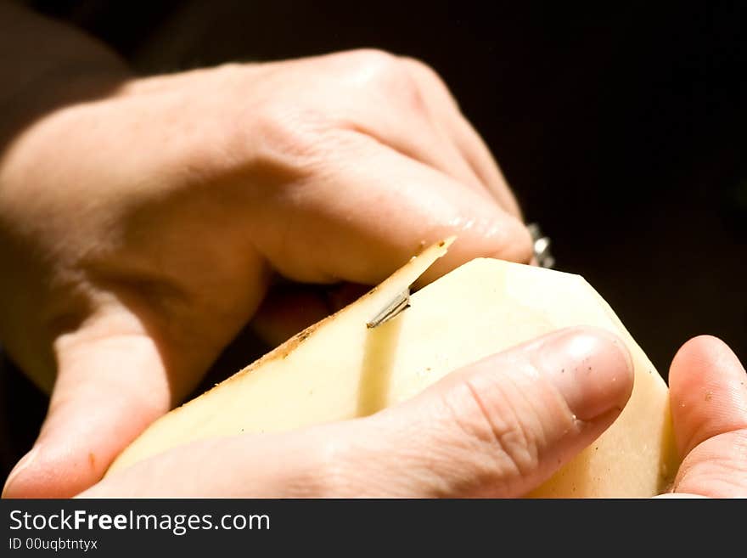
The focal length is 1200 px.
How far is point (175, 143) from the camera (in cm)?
28.8
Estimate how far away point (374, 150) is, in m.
0.277
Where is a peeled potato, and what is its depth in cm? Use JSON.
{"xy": [421, 359], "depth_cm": 22.2}
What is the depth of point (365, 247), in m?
0.273
